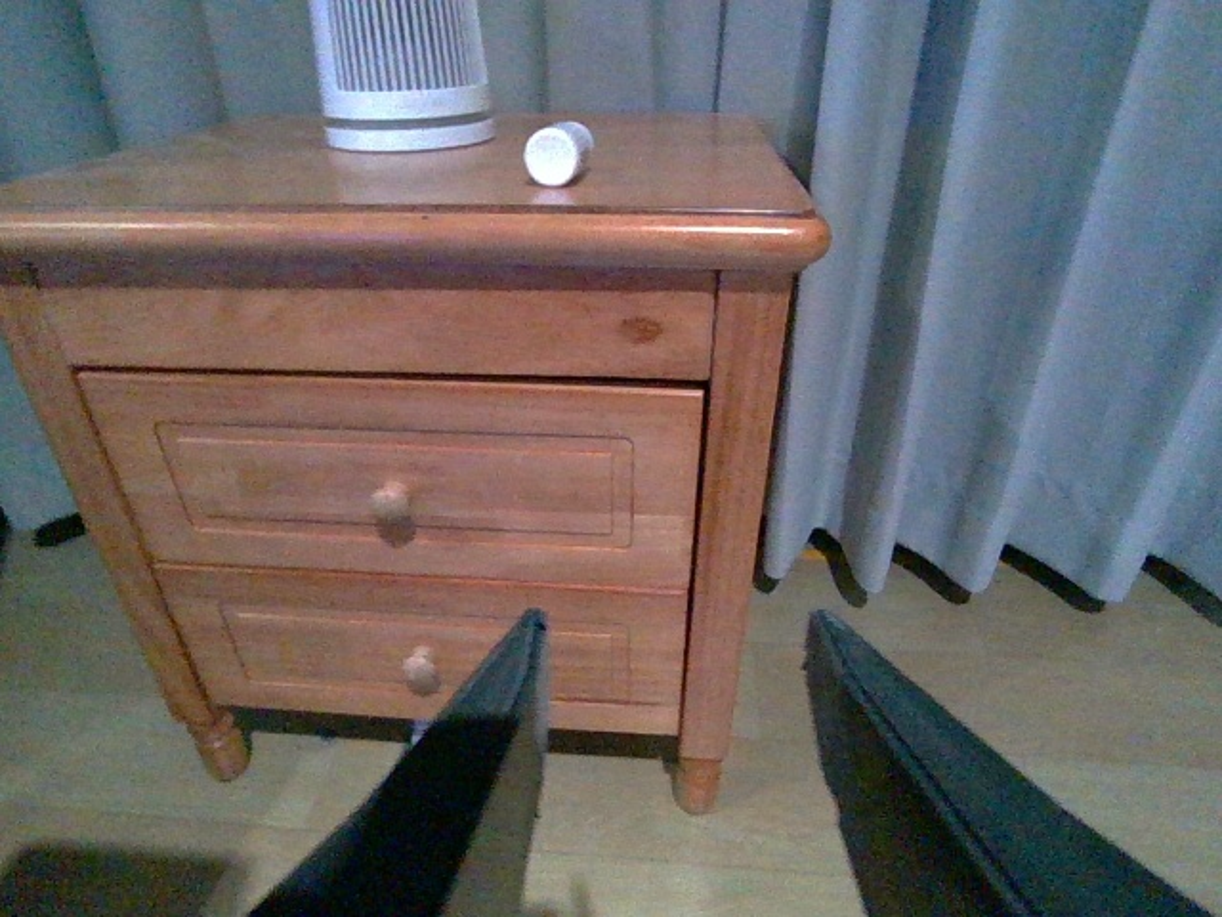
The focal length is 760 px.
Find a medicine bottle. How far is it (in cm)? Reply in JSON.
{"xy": [558, 151], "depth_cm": 41.6}
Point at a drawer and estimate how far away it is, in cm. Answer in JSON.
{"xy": [251, 480], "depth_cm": 49.4}
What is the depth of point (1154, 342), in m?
0.751
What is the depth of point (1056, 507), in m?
0.872
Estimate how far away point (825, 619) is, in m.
0.099
